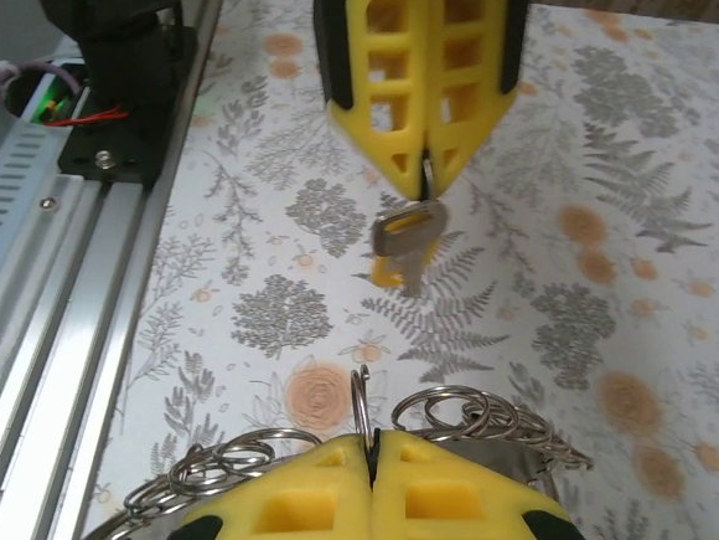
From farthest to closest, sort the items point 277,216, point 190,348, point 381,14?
point 277,216
point 190,348
point 381,14

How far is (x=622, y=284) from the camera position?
1.169 feet

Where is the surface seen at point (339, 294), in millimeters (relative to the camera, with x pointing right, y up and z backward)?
(-14, -17, -326)

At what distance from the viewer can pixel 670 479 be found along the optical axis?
278 millimetres

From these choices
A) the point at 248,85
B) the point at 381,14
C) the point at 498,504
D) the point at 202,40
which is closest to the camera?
the point at 498,504

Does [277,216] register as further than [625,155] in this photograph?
No

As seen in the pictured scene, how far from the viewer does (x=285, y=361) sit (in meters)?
0.295

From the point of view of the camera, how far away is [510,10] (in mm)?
118

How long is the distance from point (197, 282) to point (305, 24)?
33.0 cm

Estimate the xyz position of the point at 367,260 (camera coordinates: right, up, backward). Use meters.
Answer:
(0.006, 0.007, -0.345)

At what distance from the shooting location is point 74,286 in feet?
1.020

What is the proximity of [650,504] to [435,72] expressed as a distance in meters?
0.276

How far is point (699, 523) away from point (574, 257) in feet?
0.603

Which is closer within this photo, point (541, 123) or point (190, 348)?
point (190, 348)

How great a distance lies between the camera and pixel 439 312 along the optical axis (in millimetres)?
326

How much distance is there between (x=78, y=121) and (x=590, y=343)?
409mm

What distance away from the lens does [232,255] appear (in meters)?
0.335

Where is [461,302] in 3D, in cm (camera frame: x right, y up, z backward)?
(7.0, -2.2, -33.3)

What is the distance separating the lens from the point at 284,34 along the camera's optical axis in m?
0.494

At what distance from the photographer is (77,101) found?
41.3 centimetres

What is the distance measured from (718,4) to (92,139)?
32.43 inches

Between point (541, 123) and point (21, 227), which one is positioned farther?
point (541, 123)

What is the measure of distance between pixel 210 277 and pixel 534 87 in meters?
0.375
